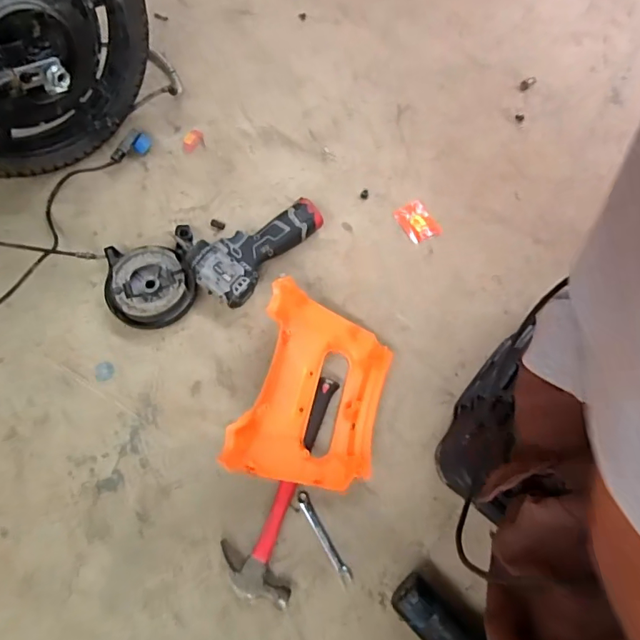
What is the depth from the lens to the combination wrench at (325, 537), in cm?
60.6
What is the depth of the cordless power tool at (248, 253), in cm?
71.2
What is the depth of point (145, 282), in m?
0.682
